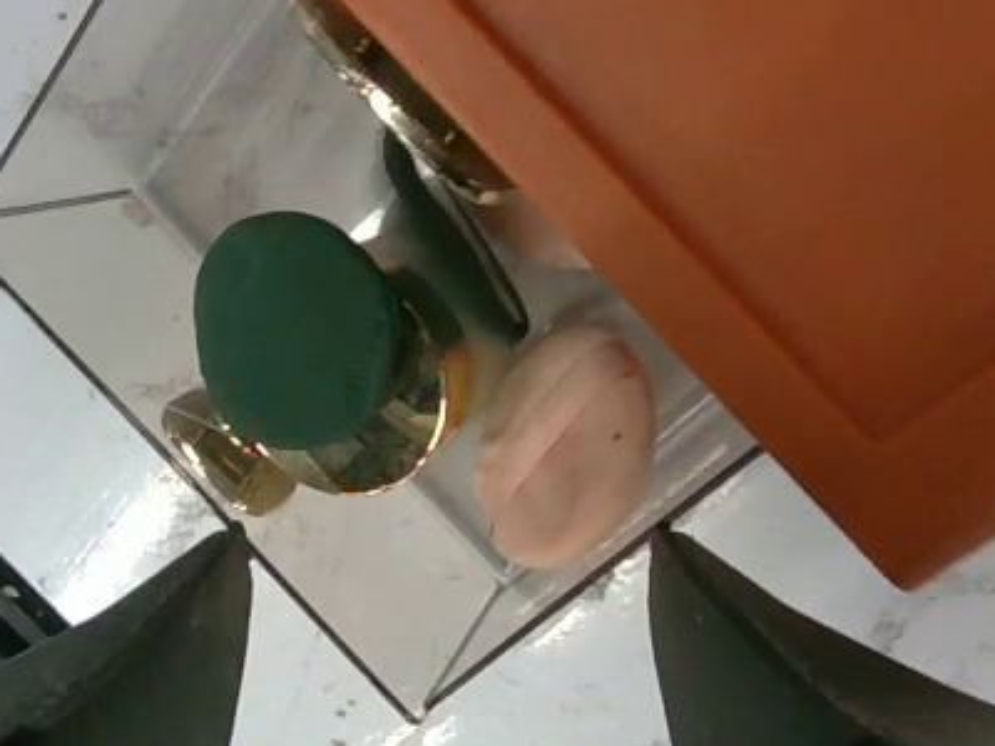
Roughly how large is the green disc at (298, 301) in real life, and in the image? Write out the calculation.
Real size ≈ 5.2 cm
Endpoints: (298, 212), (298, 448)
Size in pixels = 448 − 212 = 236 px
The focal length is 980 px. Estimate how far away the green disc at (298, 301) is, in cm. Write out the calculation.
Distance = focal length × real size / size in pixels = 980 × 5.2 / 236 = 21.6 cm
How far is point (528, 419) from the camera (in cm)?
23.3
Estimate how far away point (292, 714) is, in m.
0.324
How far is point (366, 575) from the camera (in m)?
0.297
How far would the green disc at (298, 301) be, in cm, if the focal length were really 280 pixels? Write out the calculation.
Distance = focal length × real size / size in pixels = 280 × 5.2 / 236 = 6.2 cm
